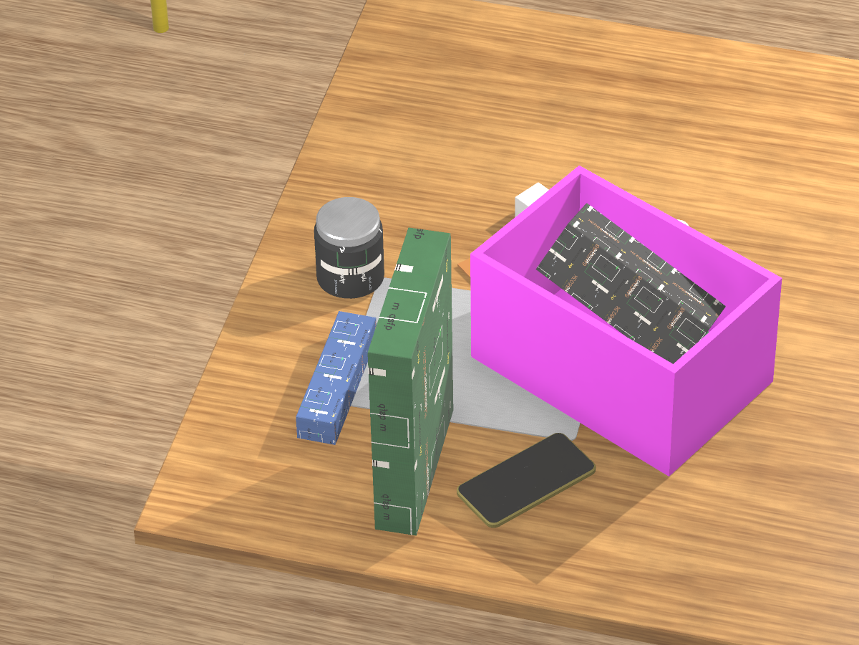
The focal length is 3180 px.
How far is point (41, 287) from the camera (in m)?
5.159
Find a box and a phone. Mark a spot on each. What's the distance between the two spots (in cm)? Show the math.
Box: pixel (629, 286), depth ~ 365.0 cm
Phone: pixel (525, 480), depth ~ 364.9 cm
Difference in the image plane ~ 25.3 cm
Depth difference = 365.0 - 364.9 = 0.1 cm
Distance = sqrt(difference in the image plane**2 + depth difference**2) = sqrt(25.3**2 + 0.1**2) = 25.3 cm
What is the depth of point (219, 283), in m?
5.158
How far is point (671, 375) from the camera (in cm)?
354.7
